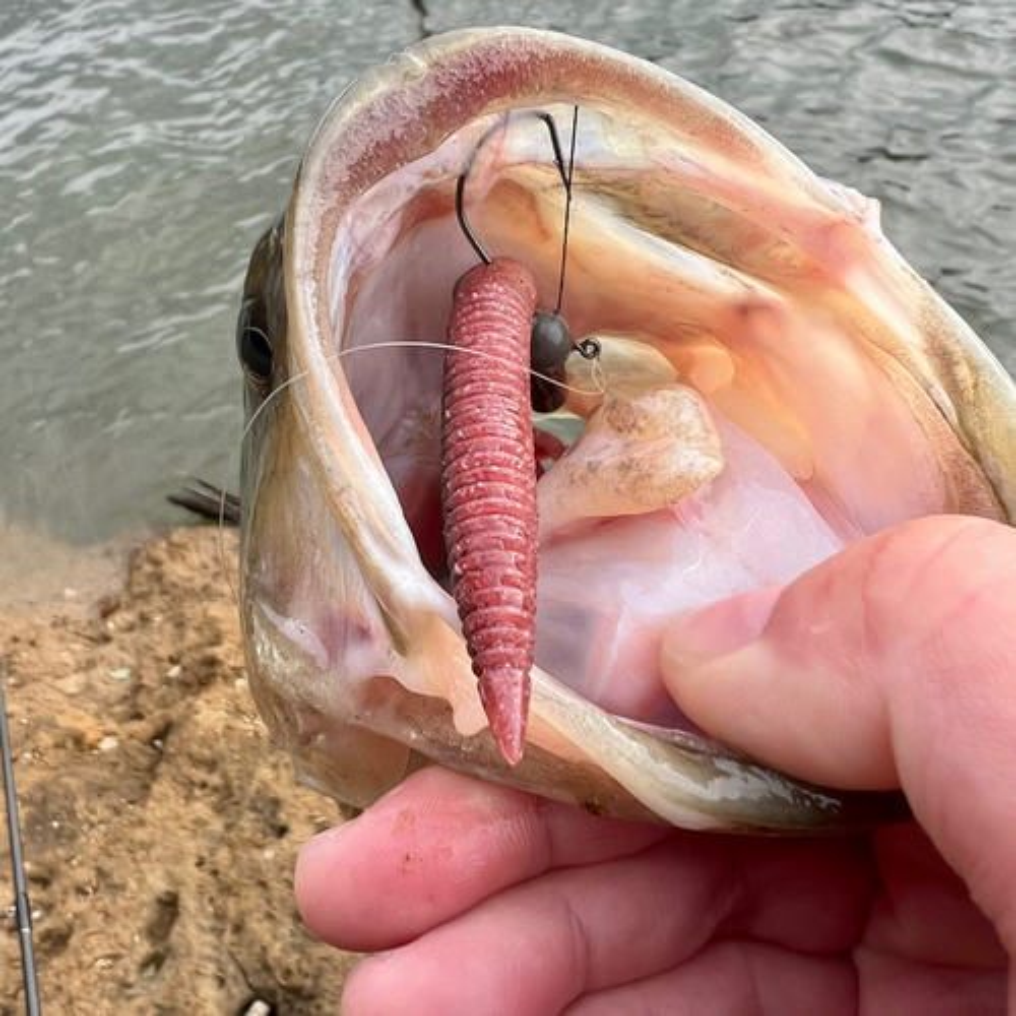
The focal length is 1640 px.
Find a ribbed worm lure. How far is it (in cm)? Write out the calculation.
Pixel: (496, 462)
Edges: (509, 760), (533, 114)
Size in the image = sqrt((533 - 509)^2 + (760 - 114)^2) = 646 px
Physical size: about 6.8 cm
Distance from the camera = focal length * physical size / size in the image = 1640 * 6.8 / 646 = 17.3 cm
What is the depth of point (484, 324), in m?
0.186
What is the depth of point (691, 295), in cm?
20.9
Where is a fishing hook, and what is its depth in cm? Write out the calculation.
Pixel: (476, 151)
Edges: (460, 224), (576, 106)
Size in the image = sqrt((576 - 460)^2 + (224 - 106)^2) = 165 px
Physical size: about 1.9 cm
Distance from the camera = focal length * physical size / size in the image = 1640 * 1.9 / 165 = 18.9 cm
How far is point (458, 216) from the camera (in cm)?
19.4
